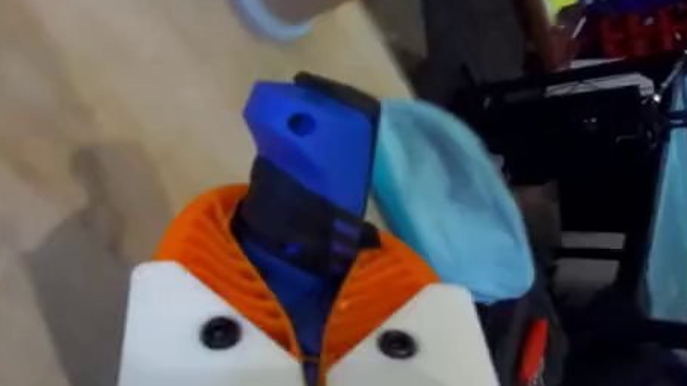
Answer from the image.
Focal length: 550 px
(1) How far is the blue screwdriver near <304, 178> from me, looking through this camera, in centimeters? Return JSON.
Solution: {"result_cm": 15.5}
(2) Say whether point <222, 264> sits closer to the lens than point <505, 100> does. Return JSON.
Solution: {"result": true}
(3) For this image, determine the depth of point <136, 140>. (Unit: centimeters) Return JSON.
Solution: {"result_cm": 29.4}
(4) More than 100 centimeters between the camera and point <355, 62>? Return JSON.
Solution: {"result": false}
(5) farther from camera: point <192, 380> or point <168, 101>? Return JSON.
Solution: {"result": "point <168, 101>"}
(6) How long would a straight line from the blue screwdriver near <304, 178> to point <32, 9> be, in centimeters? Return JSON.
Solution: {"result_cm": 19.1}
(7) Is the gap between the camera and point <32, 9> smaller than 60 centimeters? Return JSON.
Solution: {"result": true}
